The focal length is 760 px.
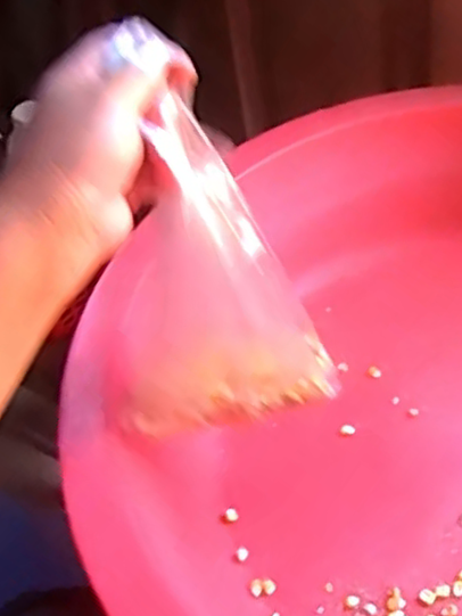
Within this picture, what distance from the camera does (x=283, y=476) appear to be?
2.074 feet

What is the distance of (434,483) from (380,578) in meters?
0.09

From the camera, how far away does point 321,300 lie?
0.74 metres

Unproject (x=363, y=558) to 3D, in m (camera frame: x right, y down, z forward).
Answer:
(0.100, 0.185, 0.574)

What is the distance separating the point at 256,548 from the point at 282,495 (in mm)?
47

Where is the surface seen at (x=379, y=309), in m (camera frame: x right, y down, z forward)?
(0.145, 0.000, 0.726)

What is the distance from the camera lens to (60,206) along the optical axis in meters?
0.33

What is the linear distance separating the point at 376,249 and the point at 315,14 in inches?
11.33

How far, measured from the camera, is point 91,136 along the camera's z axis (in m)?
0.34

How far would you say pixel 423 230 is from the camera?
741mm

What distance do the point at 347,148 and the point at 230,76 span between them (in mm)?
292

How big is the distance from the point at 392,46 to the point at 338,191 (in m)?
0.21

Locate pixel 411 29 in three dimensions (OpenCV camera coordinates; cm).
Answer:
(19.6, -30.2, 79.1)

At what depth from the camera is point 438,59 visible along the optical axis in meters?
0.79

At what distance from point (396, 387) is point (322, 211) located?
18.8cm

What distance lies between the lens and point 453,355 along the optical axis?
0.68 meters

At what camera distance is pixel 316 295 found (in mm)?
740

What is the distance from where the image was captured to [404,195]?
73.2cm
